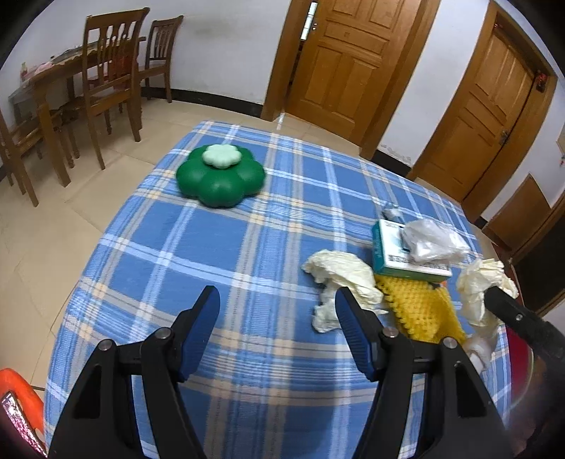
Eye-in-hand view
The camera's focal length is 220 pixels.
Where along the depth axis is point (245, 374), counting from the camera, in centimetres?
12.2 centimetres.

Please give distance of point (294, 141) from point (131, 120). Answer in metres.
1.389 metres.

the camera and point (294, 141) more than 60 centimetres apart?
No.

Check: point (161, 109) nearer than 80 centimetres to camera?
No.

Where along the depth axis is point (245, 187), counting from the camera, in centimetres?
21.1 centimetres.

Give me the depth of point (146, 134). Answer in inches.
49.5 inches.

